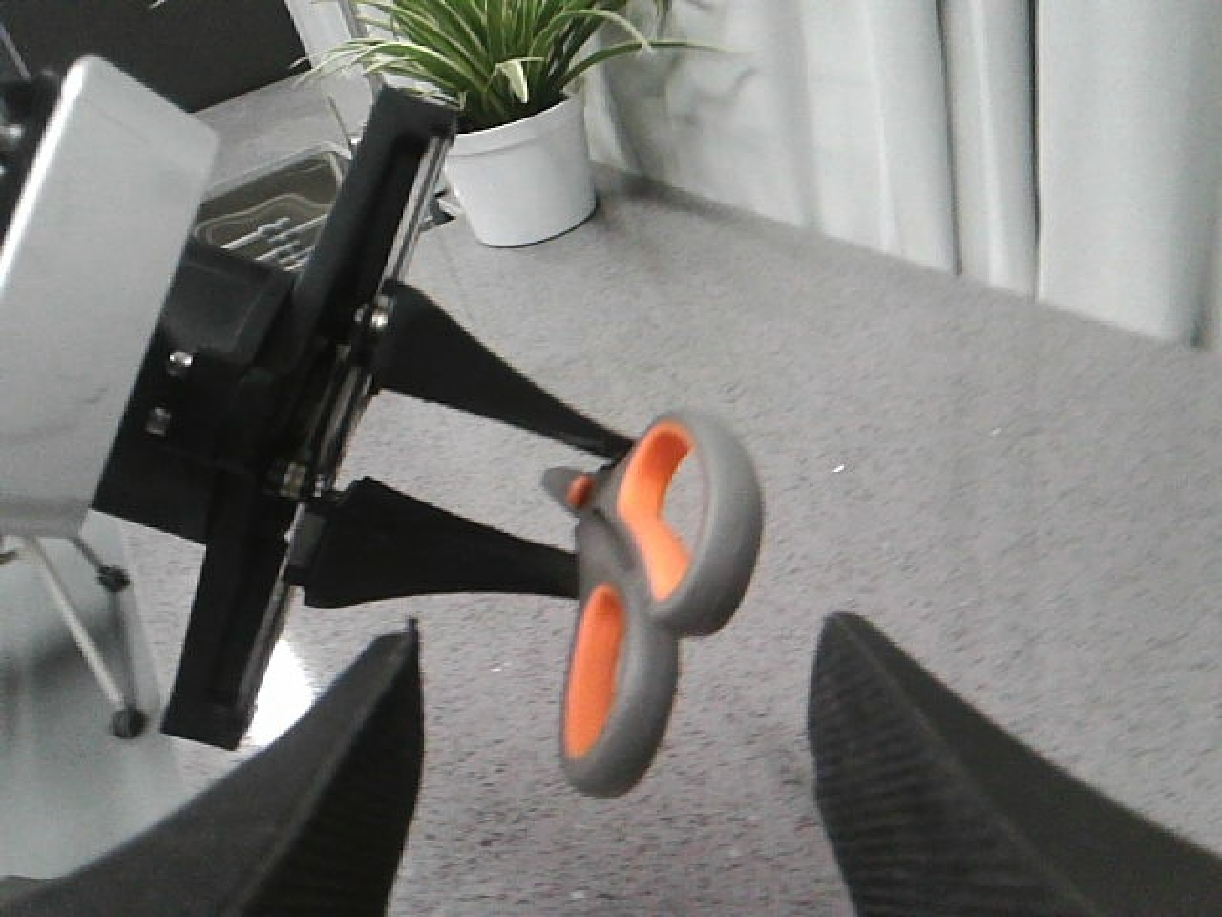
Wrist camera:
(1) First claim: the scissors is nearer the camera than the potted green plant. Second claim: the potted green plant is nearer the camera than the scissors. Which is true, the first claim or the second claim?
Solution: The first claim
(2) In a depth map where nearer surfaces are rendered brighter, which of the potted green plant or the scissors would appear darker?
Solution: The potted green plant
(3) If this photo were turned upside down, which would then appear higher in it: the potted green plant or the scissors?
Solution: The scissors
(4) Calling sorted(objects, key=lambda o: o.y) on pixel coordinates with y pointing down, which is first, the potted green plant or the scissors?
Solution: The potted green plant
